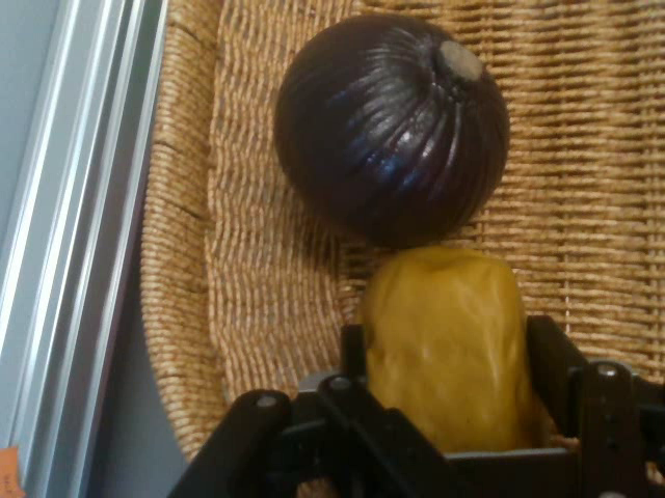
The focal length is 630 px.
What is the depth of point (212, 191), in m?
0.224
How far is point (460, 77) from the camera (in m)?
0.175
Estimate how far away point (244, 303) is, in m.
0.219
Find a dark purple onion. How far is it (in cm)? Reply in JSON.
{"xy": [393, 125], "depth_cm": 17.1}
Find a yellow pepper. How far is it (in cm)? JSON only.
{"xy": [448, 353], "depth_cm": 16.4}
